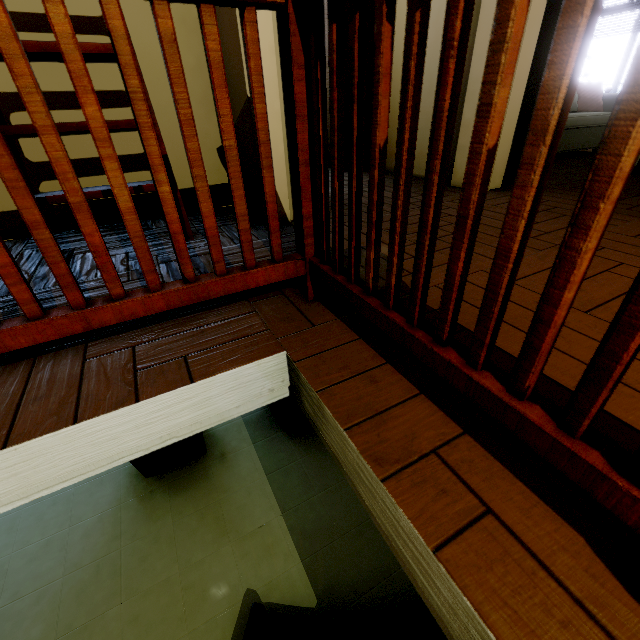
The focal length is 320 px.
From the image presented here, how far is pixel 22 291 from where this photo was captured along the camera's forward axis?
2.79ft

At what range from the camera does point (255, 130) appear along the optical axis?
945 millimetres

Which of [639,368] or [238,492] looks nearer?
[639,368]

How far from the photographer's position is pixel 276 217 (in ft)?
3.56

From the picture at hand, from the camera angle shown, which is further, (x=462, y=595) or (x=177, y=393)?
(x=177, y=393)

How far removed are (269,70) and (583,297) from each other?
189cm

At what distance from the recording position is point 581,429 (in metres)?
0.50

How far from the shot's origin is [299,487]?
3709 millimetres

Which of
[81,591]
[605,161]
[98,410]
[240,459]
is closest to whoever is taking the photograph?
[605,161]

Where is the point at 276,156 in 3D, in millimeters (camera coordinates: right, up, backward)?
(-269, 1011, -1979)

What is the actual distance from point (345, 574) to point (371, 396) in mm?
3067

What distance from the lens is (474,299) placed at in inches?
48.6

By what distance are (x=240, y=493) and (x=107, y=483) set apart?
165cm

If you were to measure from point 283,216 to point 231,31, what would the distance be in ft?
3.26

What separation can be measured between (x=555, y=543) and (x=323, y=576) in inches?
126

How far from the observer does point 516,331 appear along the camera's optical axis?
1051mm

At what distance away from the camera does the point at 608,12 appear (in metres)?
6.38

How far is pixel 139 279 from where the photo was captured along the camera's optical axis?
59.8 inches

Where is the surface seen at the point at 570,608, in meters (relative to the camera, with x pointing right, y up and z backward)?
(0.37, -0.43, -0.47)

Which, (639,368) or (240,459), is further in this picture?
(240,459)

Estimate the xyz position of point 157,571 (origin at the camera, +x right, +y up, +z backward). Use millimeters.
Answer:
(-1562, -2418, -3076)

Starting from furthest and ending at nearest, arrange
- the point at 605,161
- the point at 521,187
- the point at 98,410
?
the point at 98,410 > the point at 521,187 > the point at 605,161

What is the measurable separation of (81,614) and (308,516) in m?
2.13
